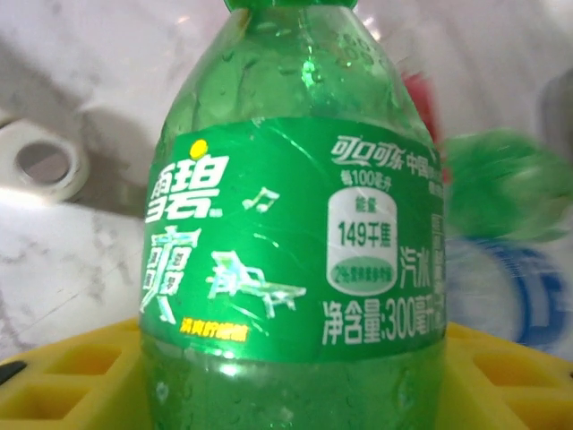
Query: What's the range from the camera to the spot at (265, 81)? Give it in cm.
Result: Looks like 6.2 cm.
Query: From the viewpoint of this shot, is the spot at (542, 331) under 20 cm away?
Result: yes
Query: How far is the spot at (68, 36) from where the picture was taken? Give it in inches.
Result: Roughly 5.4 in from the viewpoint.
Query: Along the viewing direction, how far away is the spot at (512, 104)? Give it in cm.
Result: The camera is 31.9 cm from the spot at (512, 104).
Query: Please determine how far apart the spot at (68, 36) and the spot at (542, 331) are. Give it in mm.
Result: Somewhere around 230 mm.
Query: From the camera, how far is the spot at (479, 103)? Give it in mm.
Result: Somewhere near 289 mm.
